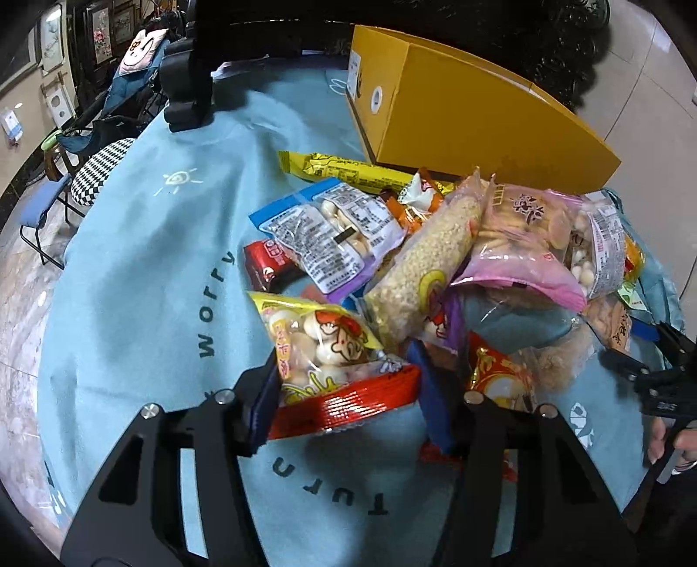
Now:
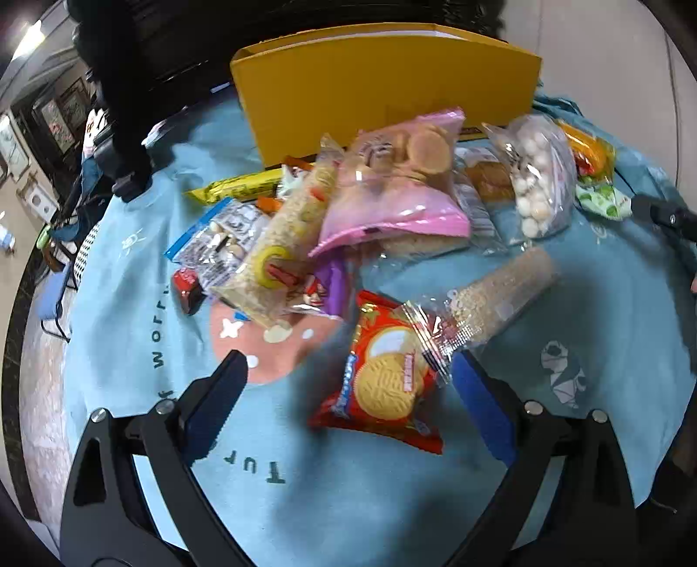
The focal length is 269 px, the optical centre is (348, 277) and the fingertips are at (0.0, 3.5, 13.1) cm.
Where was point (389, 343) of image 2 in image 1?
[501, 388]
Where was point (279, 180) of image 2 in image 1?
[397, 184]
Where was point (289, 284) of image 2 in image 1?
[430, 311]
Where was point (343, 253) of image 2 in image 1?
[460, 287]
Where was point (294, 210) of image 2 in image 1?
[454, 237]
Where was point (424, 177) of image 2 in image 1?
[549, 248]
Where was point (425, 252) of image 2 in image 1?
[510, 305]
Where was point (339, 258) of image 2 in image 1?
[457, 291]
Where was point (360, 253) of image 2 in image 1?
[471, 292]
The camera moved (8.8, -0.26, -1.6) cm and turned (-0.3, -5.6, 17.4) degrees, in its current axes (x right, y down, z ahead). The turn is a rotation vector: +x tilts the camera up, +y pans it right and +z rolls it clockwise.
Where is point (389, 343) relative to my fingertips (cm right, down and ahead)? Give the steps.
In image 1: (501, 388)
Lens distortion: too large to triangulate
Depth by eye: about 12.2 cm
Right of the camera = (x - centre x) * depth / focal length = (389 - 348) * 12.2 / 269 = 1.9 cm
Down from the camera = (y - centre y) * depth / focal length = (343 - 277) * 12.2 / 269 = 3.0 cm
From the fingertips = (right, down, depth) - fingertips = (1.9, 3.0, 12.2) - (0.0, 3.5, 13.1) = (1.9, -0.5, -0.9) cm
Is that point where the fingertips would close? yes
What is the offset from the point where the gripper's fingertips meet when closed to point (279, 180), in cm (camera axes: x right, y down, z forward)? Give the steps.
In image 1: (397, 184)
Lens distortion: small
With the camera's turn undone = (397, 184) rotated by (0.3, 5.6, -17.4) degrees = (393, 166)
Disparity in x = 393 - 279 = 114 px
Pixels from centre = 393 - 348 = 45 px
Depth = (focal length * move right - pixels from centre * move ahead) / disparity = (269 * 8.8 - 45 * (-1.6)) / 114 = (2367.2 - (-72)) / 114 = 2439.2 / 114 = 21.4 cm
Right of the camera: about -5.9 cm
Down from the camera: about -8.3 cm
From the fingertips = (right, down, depth) - fingertips = (-5.9, -8.3, 21.4) - (0.0, 3.5, 13.1) = (-5.9, -11.8, 8.3) cm
Is that point where the fingertips would close? no
